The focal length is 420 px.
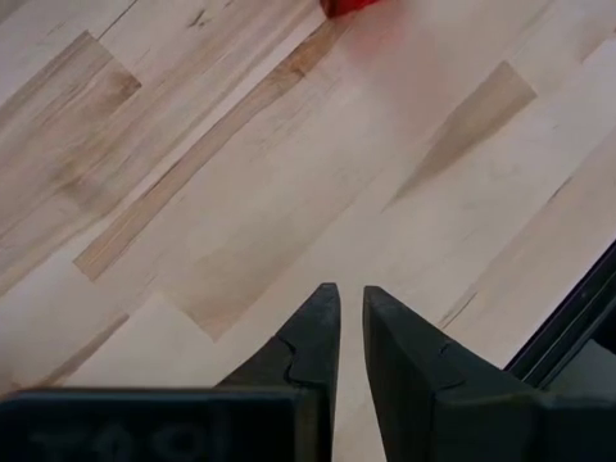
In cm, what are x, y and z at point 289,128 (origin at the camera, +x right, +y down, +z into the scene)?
(-1.1, -6.0, 24.6)

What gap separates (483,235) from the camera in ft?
0.837

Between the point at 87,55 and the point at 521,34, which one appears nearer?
the point at 87,55

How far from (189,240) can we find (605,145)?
0.270 meters

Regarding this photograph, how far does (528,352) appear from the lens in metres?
0.256

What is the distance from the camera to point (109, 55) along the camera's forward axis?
238 mm

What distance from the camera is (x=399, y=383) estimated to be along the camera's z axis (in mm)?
78

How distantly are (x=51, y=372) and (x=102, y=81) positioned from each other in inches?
6.48

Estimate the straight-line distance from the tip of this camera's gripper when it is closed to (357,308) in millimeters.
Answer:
141

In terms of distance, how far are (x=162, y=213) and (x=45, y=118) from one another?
0.271 feet

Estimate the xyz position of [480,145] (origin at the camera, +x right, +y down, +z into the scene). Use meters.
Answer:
(0.108, -0.053, 0.257)

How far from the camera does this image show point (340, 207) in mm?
247

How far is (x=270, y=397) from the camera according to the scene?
34 mm

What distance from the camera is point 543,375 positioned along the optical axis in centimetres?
25.7

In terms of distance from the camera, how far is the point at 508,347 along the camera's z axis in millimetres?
254

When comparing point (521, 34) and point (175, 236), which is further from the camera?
point (521, 34)

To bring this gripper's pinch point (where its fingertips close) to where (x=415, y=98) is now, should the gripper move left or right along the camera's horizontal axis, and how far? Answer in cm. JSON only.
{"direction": "right", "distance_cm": 5.3}

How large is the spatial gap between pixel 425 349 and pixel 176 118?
212 millimetres

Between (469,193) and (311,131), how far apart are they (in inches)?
4.11

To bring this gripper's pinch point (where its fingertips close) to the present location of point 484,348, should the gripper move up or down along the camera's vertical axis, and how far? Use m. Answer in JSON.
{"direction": "down", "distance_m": 0.053}

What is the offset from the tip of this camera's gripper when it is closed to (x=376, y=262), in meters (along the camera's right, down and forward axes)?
(0.029, -0.001, 0.139)

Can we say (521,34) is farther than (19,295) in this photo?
Yes

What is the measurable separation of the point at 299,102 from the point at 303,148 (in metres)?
0.028

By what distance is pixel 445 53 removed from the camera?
0.256m

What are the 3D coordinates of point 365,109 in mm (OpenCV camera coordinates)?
(35, -73, 251)
